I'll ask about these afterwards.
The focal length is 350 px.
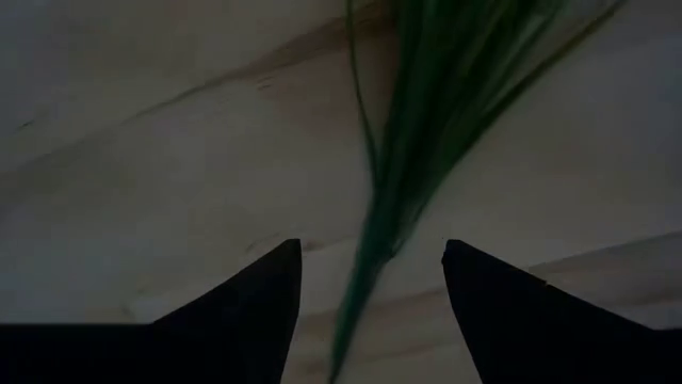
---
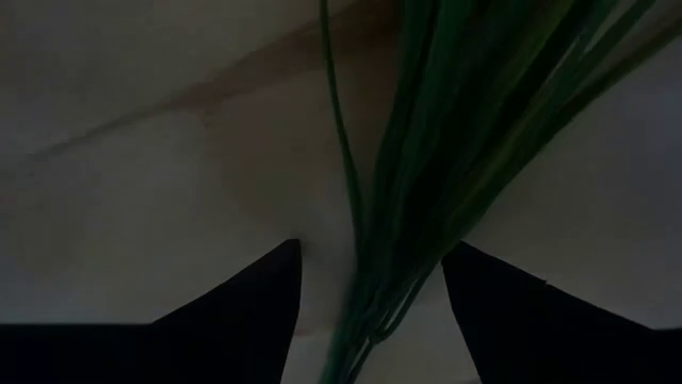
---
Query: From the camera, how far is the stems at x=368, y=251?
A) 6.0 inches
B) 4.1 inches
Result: B) 4.1 inches
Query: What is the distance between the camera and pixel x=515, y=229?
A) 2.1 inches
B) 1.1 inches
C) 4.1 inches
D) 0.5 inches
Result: C) 4.1 inches
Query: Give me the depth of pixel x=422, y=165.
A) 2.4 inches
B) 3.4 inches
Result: B) 3.4 inches
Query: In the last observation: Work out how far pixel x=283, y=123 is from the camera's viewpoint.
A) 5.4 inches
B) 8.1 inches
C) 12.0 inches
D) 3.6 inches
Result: D) 3.6 inches
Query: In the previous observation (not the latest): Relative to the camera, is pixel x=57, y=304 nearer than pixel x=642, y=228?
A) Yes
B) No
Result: B) No
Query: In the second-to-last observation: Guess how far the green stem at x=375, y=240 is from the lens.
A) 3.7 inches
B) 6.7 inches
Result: B) 6.7 inches
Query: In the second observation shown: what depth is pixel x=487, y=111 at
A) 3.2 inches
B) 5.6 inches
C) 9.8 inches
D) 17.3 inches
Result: A) 3.2 inches
